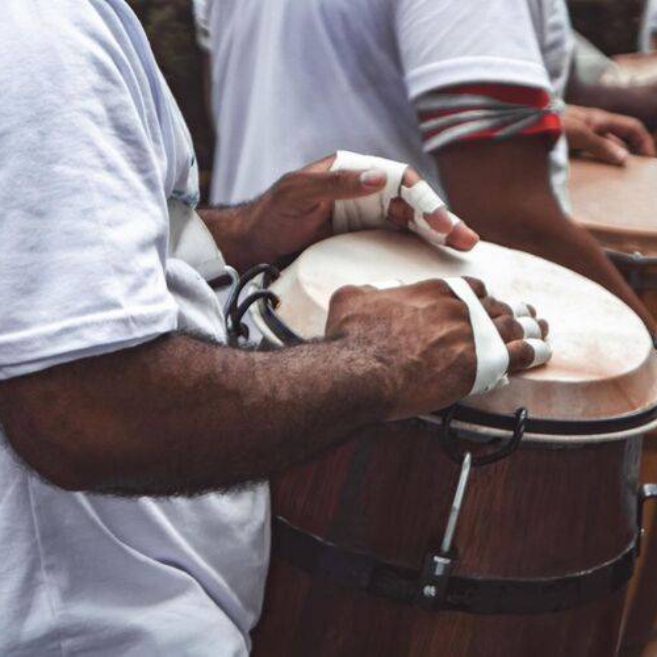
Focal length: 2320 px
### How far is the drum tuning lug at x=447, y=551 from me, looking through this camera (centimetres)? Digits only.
187.4

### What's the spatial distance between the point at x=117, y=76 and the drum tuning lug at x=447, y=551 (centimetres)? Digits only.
50.7

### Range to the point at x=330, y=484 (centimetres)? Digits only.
189.9

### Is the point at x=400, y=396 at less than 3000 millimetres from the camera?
Yes

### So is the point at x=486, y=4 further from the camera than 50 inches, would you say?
Yes

